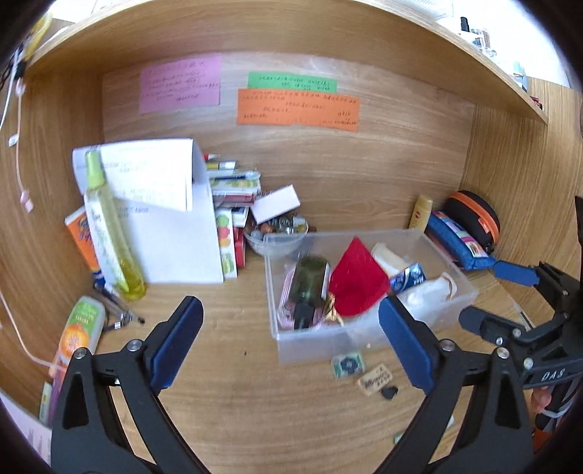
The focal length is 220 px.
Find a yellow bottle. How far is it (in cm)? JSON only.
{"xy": [112, 251], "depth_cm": 22.0}
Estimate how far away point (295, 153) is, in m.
0.37
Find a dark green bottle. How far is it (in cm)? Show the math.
Pixel: (308, 290)
Edges: (290, 289), (325, 296)
Apparent size = √((325 − 290)² + (296 − 289)²) = 36 px
True size ≈ 3.9 cm
Depth = focal length × true size / apparent size = 220 × 3.9 / 36 = 23.8 cm
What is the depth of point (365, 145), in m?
0.38
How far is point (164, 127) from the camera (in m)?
0.30
